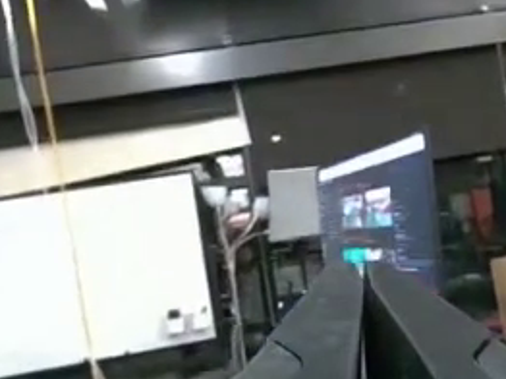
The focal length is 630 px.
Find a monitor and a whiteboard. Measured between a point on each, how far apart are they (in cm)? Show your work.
Monitor: at (377, 188), depth ≈ 124.1 cm
Whiteboard: at (140, 254), depth ≈ 330.6 cm
Difference across the image ≈ 109.7 cm
Depth difference = 330.6 − 124.1 = 206.5 cm
Straight-line distance = √(difference across the image² + depth difference²) = √(109.7² + 206.5²) = 233.8 cm
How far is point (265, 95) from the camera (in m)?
3.804
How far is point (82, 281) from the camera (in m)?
3.247
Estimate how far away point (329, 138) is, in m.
3.795
